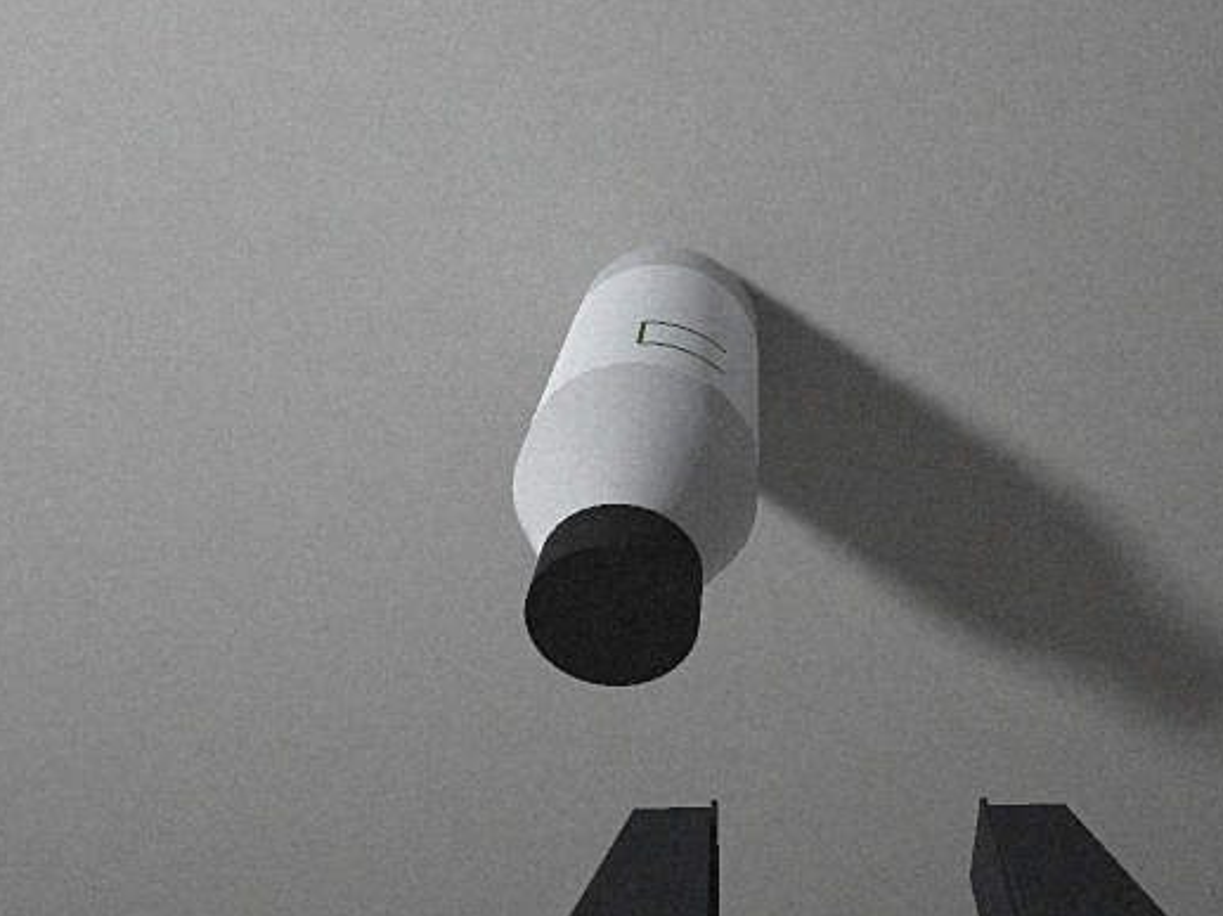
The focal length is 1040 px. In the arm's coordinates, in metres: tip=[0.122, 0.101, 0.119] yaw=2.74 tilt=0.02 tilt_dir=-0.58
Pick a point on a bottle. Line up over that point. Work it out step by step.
Bottle: pixel (639, 465)
Going straight down, the gripper lands at: (793, 271)
Gap right in the image ≈ -0.031 m
Gap up in the image ≈ 0.000 m
Image right, in the arm's axes = (cos(yaw), sin(yaw)) = (cos(2.74), sin(2.74)) = (-0.920, 0.391)
Image up, in the arm's axes = (-sin(yaw), cos(yaw)) = (-0.391, -0.920)
Move = gap right × image right + gap up × image up = -0.031 × (-0.920, 0.391) + 0.000 × (-0.391, -0.920) = (0.029, -0.012) m
New position = tip + move = (0.122, 0.101) + (0.029, -0.012) = (0.151, 0.089) m
Distance to move = √(0.029² + (-0.012)²) = 0.031 m
Lined up already (within 0.02 m)? 0.031 ≥ 0.02, so no
